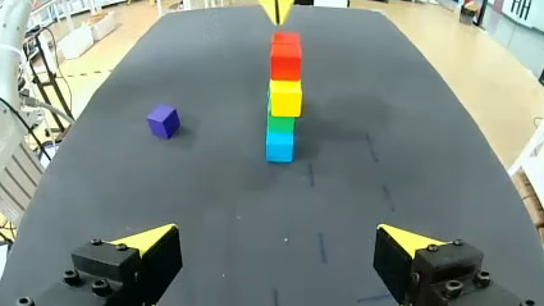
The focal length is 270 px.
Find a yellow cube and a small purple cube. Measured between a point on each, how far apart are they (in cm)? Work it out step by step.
Yellow cube: pixel (286, 92), depth ≈ 26.4 cm
Small purple cube: pixel (164, 118), depth ≈ 32.0 cm
Gap in the image plane ≈ 15.6 cm
Depth gap = 32.0 - 26.4 = 5.6 cm
Straight-line distance = √(gap in the image plane² + depth gap²) = √(15.6² + 5.6²) = 16.6 cm
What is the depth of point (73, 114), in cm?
158.5
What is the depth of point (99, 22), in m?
2.51
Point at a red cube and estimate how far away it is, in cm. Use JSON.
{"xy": [286, 54], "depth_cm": 26.0}
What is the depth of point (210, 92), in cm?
41.3
